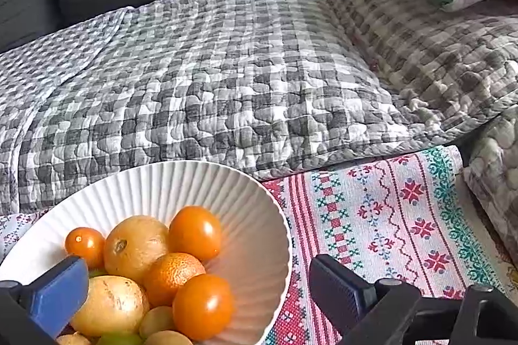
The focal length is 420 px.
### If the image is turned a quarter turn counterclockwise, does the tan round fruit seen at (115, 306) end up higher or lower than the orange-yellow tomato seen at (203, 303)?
lower

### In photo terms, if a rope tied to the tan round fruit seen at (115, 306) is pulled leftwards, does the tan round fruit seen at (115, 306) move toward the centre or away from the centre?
away from the centre

